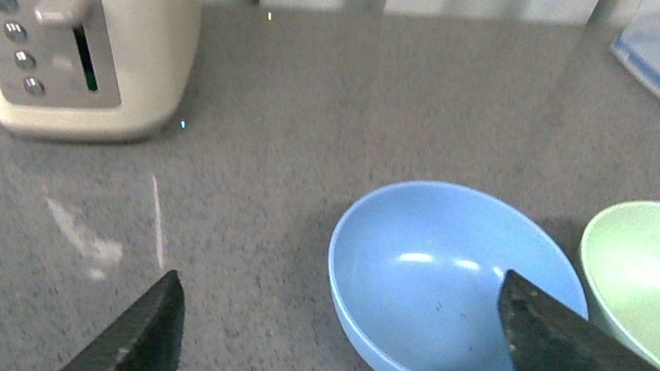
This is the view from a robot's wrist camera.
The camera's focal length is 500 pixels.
Operator: Would cropping away the left half of the photo leave the part of the green bowl at (634,245) in it?
Robot: Yes
Operator: After a pan to centre the green bowl at (634,245) that goes twice as far as needed, on which side of centre does the green bowl at (634,245) end up, left or right?
Robot: Left
